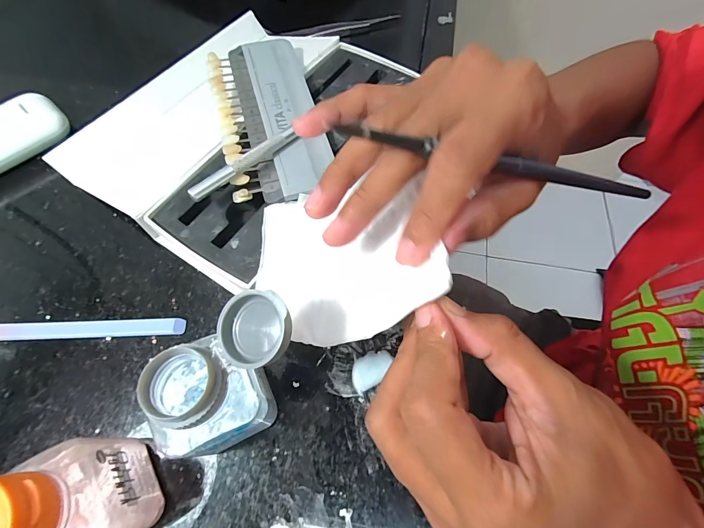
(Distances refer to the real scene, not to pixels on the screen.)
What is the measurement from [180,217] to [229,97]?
9.7 centimetres

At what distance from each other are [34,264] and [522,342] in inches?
11.14

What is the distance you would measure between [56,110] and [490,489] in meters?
0.349

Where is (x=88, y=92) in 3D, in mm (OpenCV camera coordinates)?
(-223, -145, 291)

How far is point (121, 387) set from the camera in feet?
0.609

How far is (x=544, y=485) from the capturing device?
0.110 meters

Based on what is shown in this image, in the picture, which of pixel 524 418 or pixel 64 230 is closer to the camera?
pixel 524 418

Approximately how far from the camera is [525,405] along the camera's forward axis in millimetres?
131

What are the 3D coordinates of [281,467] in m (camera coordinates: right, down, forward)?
(-0.035, 0.100, 0.170)

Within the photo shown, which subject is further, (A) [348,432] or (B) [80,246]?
(B) [80,246]

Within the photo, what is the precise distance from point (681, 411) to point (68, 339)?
0.368m

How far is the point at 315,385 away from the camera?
7.39 inches

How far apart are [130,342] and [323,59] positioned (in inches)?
9.63

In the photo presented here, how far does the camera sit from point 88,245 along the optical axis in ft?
0.740

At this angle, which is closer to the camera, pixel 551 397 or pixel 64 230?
pixel 551 397

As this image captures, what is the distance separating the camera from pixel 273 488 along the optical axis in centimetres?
16.6

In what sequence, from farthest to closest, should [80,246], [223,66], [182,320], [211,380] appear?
[223,66] → [80,246] → [182,320] → [211,380]

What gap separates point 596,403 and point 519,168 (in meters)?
0.100

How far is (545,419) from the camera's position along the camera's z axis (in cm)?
12.5

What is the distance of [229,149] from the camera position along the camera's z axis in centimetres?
21.9

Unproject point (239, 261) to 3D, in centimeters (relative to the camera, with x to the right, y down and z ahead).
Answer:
(-6.4, -0.2, 19.6)

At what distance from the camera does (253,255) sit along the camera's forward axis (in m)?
0.197

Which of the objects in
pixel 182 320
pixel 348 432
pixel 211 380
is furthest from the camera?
pixel 182 320
